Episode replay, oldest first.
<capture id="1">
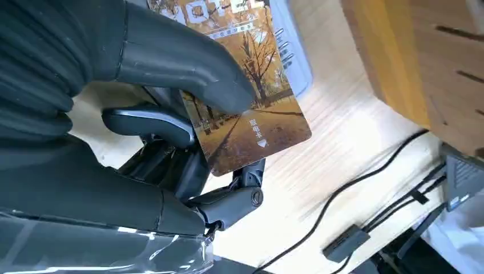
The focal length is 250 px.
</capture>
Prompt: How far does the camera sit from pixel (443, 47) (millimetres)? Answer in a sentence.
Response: The camera is 162mm from pixel (443, 47).

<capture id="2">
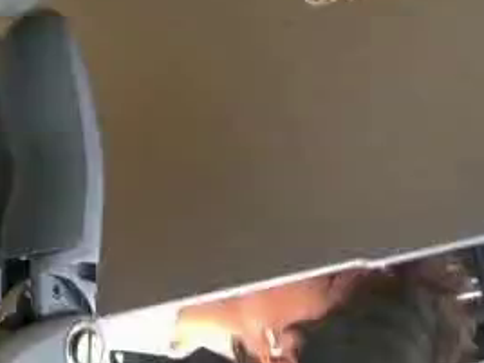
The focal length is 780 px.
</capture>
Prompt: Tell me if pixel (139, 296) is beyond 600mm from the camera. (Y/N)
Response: N.

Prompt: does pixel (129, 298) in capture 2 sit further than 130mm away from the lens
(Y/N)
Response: Y.

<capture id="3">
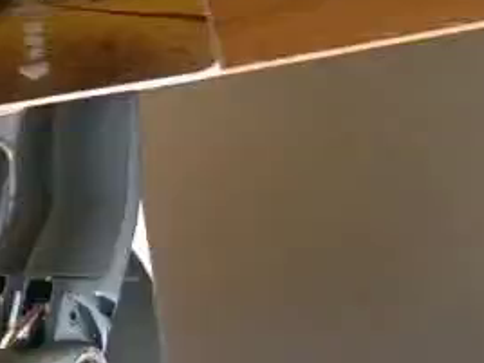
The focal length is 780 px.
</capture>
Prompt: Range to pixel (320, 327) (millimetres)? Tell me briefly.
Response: Depth: 264mm.

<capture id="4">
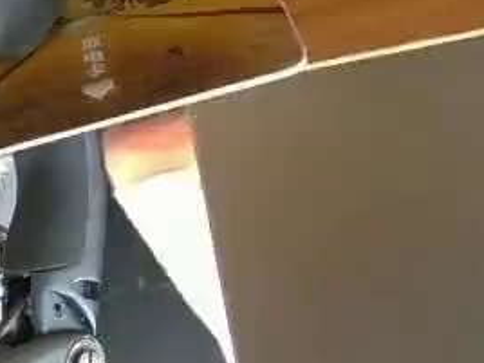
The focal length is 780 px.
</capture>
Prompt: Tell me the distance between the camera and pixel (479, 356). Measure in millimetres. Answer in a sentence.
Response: It's about 250mm away.

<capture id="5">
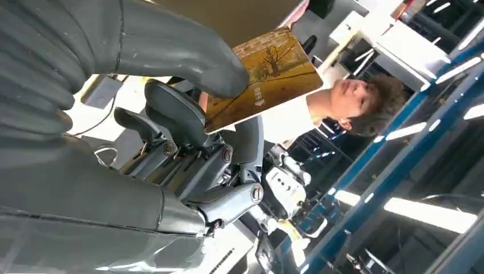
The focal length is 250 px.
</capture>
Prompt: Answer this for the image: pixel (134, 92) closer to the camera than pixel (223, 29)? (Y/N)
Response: N.

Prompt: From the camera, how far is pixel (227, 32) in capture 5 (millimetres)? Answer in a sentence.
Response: It's about 317mm away.

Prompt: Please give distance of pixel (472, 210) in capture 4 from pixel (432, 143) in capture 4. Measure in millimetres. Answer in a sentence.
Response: They're about 27mm apart.

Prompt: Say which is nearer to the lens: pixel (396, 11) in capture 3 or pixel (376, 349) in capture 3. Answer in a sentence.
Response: The nearer one is pixel (396, 11) in capture 3.

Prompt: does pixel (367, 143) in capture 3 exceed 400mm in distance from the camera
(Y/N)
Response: N.

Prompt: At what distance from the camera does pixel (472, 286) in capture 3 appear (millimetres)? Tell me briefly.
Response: Estimated at 273mm.

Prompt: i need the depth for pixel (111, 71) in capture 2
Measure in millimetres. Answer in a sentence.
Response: It's 336mm away.

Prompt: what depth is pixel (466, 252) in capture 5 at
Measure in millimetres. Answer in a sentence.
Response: It's roughly 2044mm from the lens.

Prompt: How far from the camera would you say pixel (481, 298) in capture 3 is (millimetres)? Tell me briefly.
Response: 271mm, roughly.

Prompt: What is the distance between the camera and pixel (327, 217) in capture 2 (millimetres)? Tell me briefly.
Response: Close to 320mm.

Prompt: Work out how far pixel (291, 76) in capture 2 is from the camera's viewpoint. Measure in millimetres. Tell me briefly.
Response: Estimated at 346mm.

